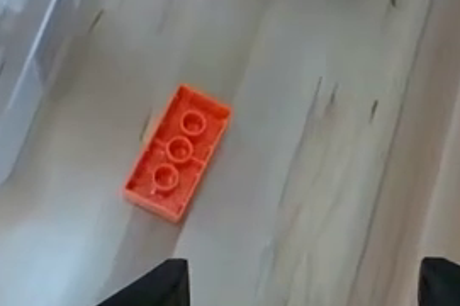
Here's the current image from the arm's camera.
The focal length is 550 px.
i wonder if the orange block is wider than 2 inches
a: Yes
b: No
b
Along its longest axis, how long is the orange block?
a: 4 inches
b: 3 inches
b
